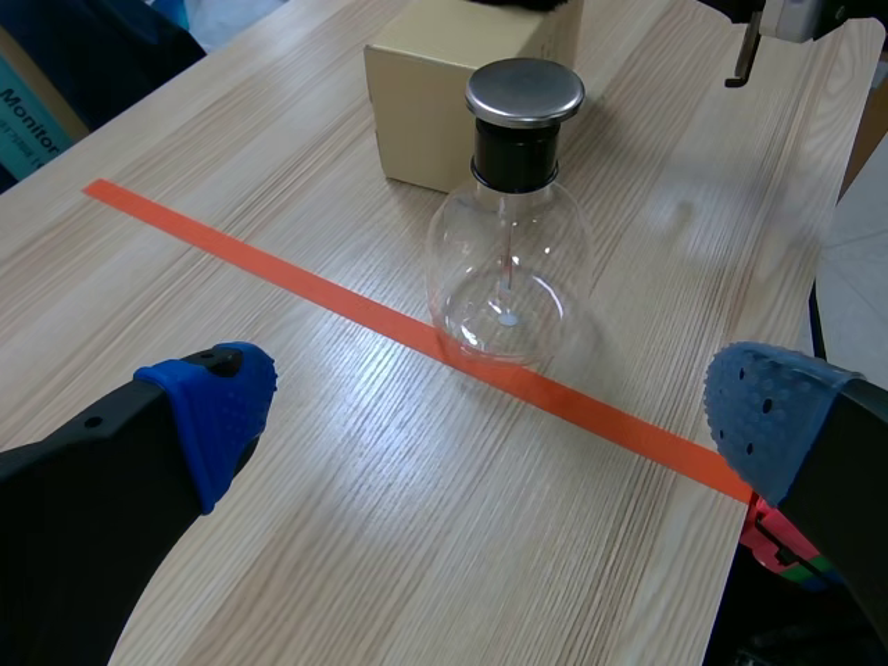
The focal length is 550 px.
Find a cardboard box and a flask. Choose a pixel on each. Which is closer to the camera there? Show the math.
Cardboard box: at (421, 61), depth ≈ 33.9 cm
Flask: at (507, 243), depth ≈ 27.0 cm
Compare the depths: 27.0 < 33.9
Closer to the camera: flask
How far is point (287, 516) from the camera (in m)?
0.28
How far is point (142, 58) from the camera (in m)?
0.59
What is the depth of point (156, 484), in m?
0.08
